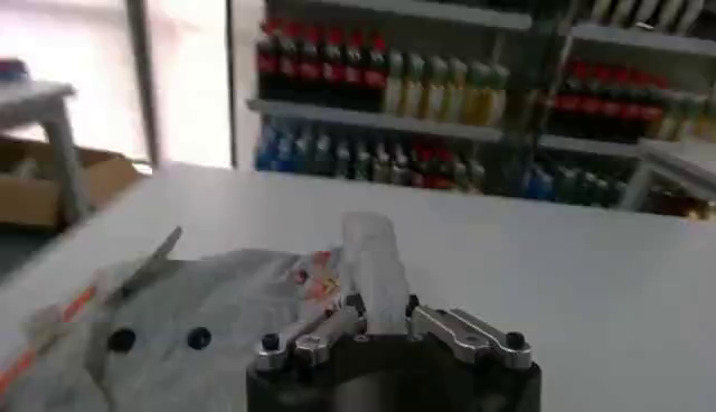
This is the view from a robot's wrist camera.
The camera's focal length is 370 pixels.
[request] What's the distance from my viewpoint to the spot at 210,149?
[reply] 196 centimeters
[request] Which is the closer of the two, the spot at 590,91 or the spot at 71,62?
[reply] The spot at 590,91
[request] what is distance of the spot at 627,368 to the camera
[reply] 30 centimeters
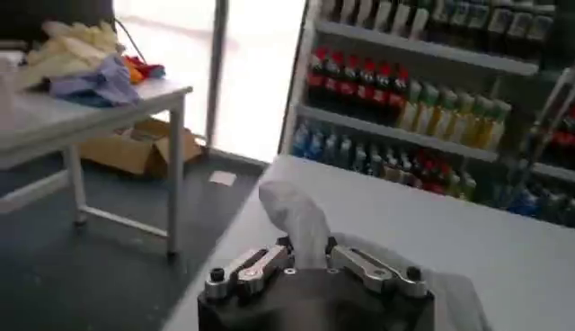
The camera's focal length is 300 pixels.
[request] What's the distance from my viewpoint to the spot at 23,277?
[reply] 109 centimeters
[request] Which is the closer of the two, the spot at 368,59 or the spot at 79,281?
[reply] The spot at 79,281
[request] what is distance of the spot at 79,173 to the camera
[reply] 134 centimeters
